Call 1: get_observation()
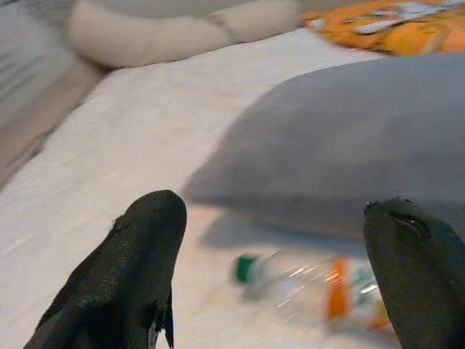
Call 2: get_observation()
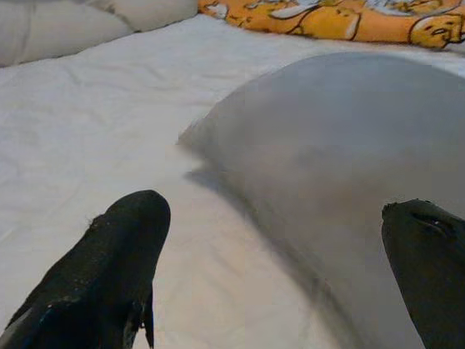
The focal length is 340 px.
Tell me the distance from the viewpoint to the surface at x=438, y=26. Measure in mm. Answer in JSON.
{"value_mm": 695}
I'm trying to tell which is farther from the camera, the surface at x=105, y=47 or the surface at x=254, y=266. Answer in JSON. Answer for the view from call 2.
{"value": "surface at x=105, y=47"}
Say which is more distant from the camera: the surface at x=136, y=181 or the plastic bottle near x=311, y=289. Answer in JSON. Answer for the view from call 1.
{"value": "surface at x=136, y=181"}
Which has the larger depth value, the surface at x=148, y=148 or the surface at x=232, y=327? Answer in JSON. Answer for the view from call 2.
{"value": "surface at x=148, y=148"}
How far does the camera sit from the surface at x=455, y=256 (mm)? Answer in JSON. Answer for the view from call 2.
{"value_mm": 68}
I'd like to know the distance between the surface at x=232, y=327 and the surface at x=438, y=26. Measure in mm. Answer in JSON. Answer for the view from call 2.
{"value_mm": 738}
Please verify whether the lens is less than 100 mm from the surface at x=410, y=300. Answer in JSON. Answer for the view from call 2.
{"value": true}
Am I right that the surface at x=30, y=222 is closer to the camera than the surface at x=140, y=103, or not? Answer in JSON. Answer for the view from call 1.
{"value": true}
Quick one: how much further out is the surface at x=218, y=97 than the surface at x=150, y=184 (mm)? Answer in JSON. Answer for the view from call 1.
{"value_mm": 250}
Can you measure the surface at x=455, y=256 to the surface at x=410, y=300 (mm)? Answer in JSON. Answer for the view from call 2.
{"value_mm": 20}
